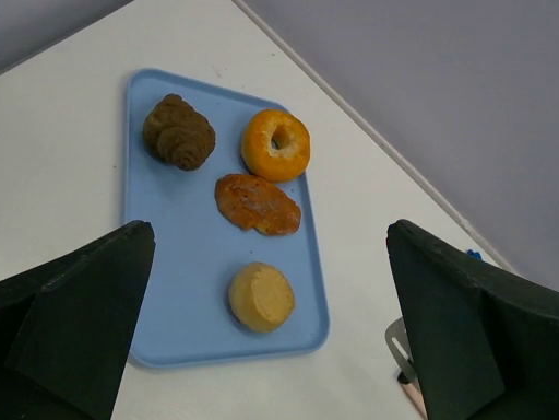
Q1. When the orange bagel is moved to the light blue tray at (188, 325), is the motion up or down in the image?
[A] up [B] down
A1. [B] down

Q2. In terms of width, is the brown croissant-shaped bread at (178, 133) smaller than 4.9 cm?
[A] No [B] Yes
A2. [A] No

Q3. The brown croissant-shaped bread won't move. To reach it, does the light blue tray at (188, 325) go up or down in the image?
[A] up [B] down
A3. [A] up

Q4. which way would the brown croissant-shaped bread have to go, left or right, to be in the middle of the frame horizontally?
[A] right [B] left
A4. [A] right

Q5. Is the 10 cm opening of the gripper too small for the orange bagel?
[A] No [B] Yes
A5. [A] No

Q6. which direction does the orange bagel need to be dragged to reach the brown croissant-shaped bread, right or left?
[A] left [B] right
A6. [A] left

